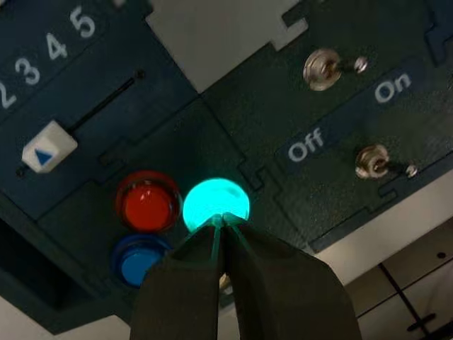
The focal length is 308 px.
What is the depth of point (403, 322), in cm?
37.7
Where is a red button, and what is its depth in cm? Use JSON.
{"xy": [147, 205], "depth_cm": 14.3}
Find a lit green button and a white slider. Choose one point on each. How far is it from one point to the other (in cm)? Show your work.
Lit green button: at (214, 200), depth ≈ 14.7 cm
White slider: at (48, 146), depth ≈ 12.3 cm
Offset in the image plane ≈ 7.2 cm
Depth offset = 14.7 - 12.3 = 2.4 cm
Total distance = √(offset in the image plane² + depth offset²) = √(7.2² + 2.4²) = 7.6 cm
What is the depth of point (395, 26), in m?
0.131
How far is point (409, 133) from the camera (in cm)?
15.0
